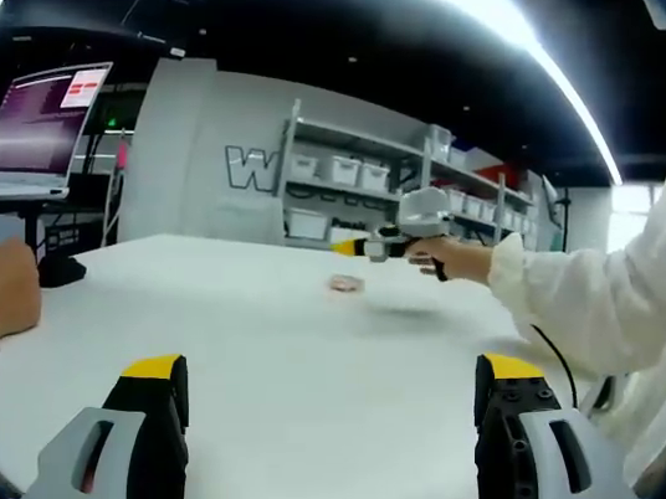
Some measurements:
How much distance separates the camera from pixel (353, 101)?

around 321.7 centimeters

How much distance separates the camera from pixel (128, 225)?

around 217.2 centimeters

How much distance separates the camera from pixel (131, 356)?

around 15.8 centimeters

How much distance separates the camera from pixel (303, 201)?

around 317.6 centimeters

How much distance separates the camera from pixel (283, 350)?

around 24.2 centimeters

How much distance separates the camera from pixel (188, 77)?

around 223.1 centimeters

